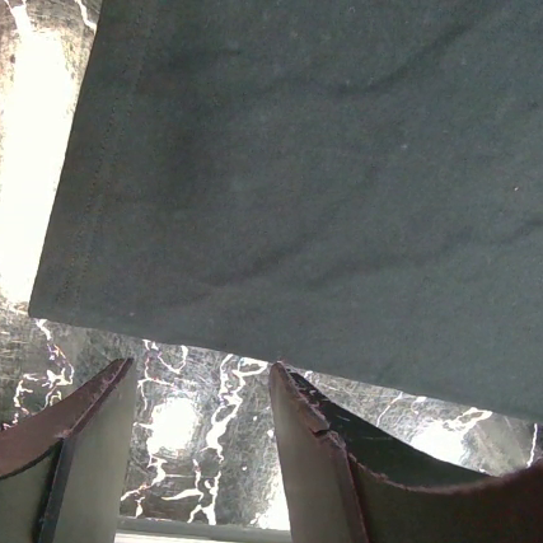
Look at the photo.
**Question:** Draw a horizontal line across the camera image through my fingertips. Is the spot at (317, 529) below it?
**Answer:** Yes.

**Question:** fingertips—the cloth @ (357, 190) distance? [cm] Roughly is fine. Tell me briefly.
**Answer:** Right now, the cloth @ (357, 190) is 12 cm from the gripper tips.

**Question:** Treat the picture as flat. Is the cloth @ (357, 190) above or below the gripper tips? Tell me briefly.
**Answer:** The cloth @ (357, 190) appears above the gripper tips in the picture.

